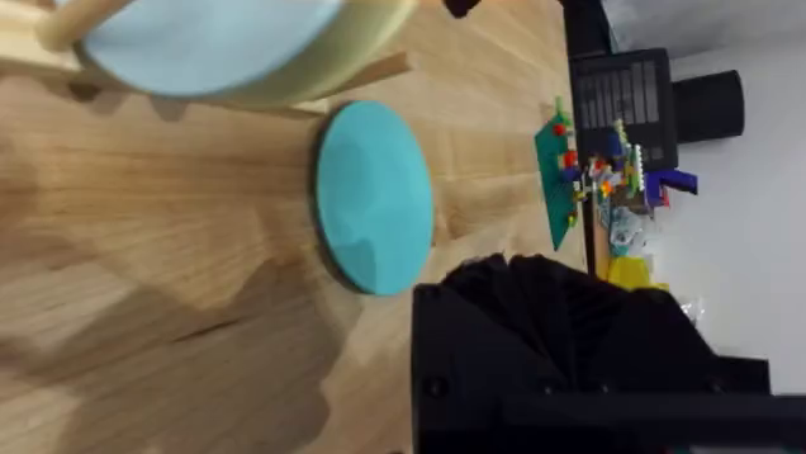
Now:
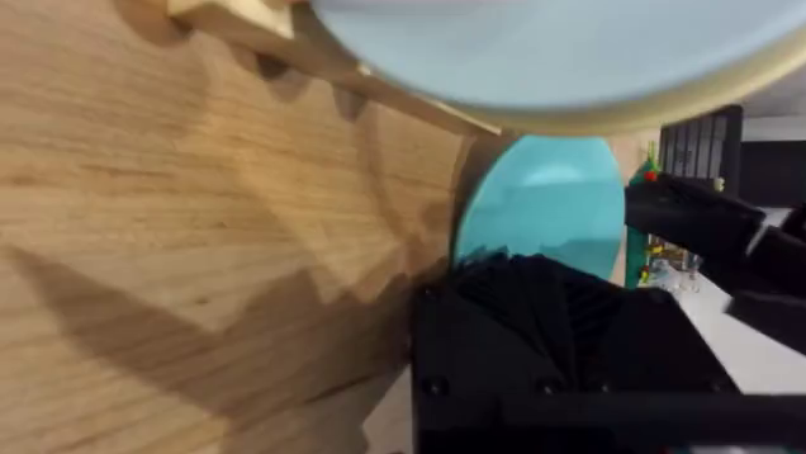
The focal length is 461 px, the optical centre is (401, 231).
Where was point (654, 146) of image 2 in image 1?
[561, 100]
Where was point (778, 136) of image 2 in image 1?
[708, 71]
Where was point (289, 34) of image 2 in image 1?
[76, 67]
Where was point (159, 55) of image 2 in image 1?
out of view
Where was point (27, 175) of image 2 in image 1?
out of view
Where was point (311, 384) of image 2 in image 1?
[177, 329]
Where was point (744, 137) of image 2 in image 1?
[673, 77]
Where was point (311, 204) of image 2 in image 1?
[146, 191]
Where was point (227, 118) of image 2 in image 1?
[49, 135]
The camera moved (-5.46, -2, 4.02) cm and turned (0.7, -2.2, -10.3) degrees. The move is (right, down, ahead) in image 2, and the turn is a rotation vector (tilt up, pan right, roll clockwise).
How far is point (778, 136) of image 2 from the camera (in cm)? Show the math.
In image 1: (708, 71)
Lens distortion: small
With the camera's turn undone = (708, 71) rotated by (-0.7, 2.2, 10.3) degrees = (757, 133)
Shift in x = 757 - 778 = -21 px
Pixels from centre = 757 - 401 = 356 px
Depth = (focal length · move right - pixels from centre · move ahead) / shift = (461 · (-5.46) - 356 · 4.02) / (-21) = (-2517.06 - 1431.12) / (-21) = -3948.18 / (-21) = 188.0 cm
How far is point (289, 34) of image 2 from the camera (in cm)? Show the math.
In image 1: (76, 67)
Lens distortion: small
With the camera's turn undone = (76, 67) rotated by (-0.7, 2.2, 10.3) degrees = (136, 25)
Shift in x = 136 - 289 = -153 px
Pixels from centre = 136 - 401 = -265 px
Depth = (focal length · move right - pixels from centre · move ahead) / shift = (461 · (-5.46) - (-265) · 4.02) / (-153) = (-2517.06 - (-1065.3)) / (-153) = -1451.76 / (-153) = 9.5 cm
